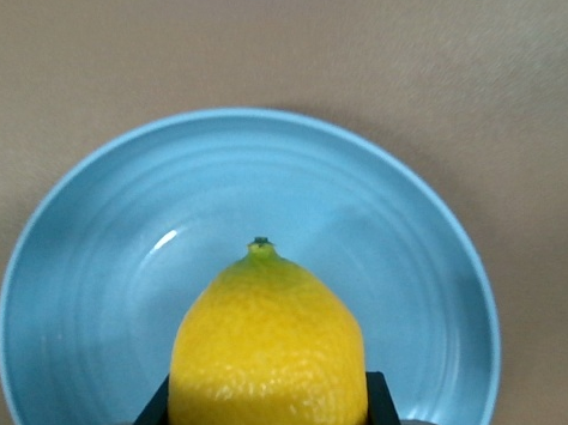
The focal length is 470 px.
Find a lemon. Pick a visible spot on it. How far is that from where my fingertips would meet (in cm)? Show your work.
Where the fingertips would meet: at (275, 389), depth ≈ 16.4 cm
Lemon: at (267, 404), depth ≈ 11.3 cm
Ahead = object depth − fingertip depth = 11.3 − 16.4 = -5.1 cm
Right of the fingertips ≈ 0.1 cm
Down from the fingertips ≈ -1.5 cm
Distance = √(ahead² + right² + down²) = √((-5.1)² + 0.1² + (-1.5)²) = 5.3 cm
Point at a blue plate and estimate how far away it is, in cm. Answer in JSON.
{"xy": [115, 255], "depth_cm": 19.2}
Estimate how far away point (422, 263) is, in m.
0.184
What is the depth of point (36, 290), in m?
0.184
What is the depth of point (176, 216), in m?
0.190
